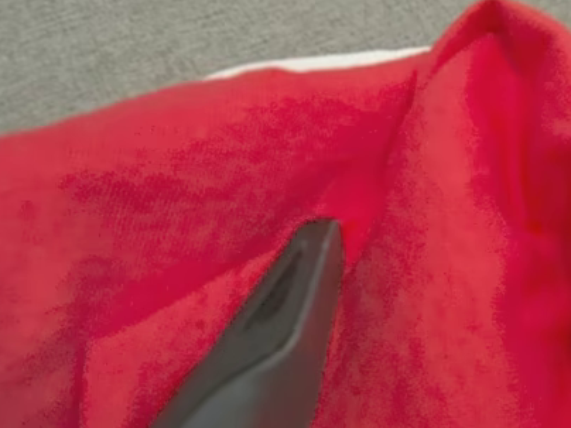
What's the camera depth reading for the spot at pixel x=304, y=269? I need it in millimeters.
97 millimeters
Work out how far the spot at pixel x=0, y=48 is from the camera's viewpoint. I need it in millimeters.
176 millimeters
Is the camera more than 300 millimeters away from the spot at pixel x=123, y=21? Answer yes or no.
No
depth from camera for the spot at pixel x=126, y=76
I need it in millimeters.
166 millimeters
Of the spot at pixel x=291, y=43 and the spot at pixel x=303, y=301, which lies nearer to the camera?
The spot at pixel x=303, y=301
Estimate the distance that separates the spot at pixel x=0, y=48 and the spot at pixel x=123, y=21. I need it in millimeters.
28 millimeters
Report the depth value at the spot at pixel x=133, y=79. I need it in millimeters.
165 millimeters
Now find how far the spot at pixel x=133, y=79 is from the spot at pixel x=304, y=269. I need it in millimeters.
86 millimeters
